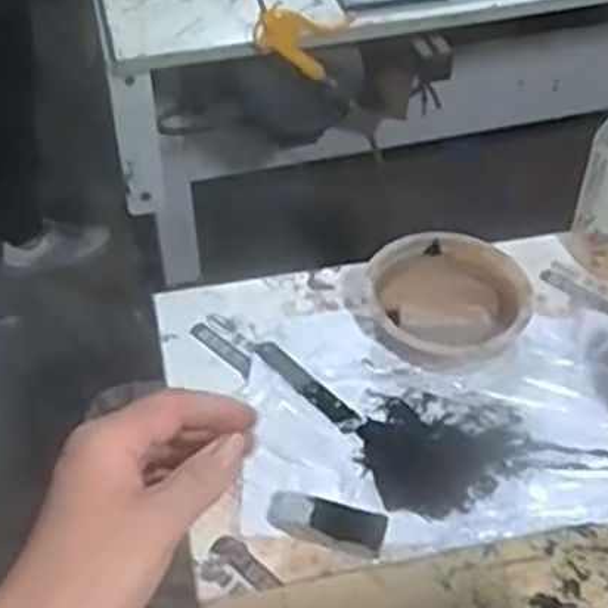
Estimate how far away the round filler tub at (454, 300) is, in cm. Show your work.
Endpoints: (354, 311), (532, 311)
Real size ≈ 14.1 cm
Size in pixels = 532 - 354 = 178 px
Focal length ≈ 940 px
Distance from the camera = focal length * real size / size in pixels = 940 * 14.1 / 178 = 74.5 cm
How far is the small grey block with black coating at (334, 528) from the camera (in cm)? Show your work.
Endpoints: (267, 508), (384, 539)
Real size ≈ 7.8 cm
Size in pixels = sqrt((384 - 267)^2 + (539 - 508)^2) = 121 px
Distance from the camera = focal length * real size / size in pixels = 940 * 7.8 / 121 = 60.6 cm
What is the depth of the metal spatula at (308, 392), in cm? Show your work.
Endpoints: (256, 343), (358, 430)
Real size ≈ 10.1 cm
Size in pixels = sqrt((358 - 256)^2 + (430 - 343)^2) = 134 px
Distance from the camera = focal length * real size / size in pixels = 940 * 10.1 / 134 = 70.9 cm
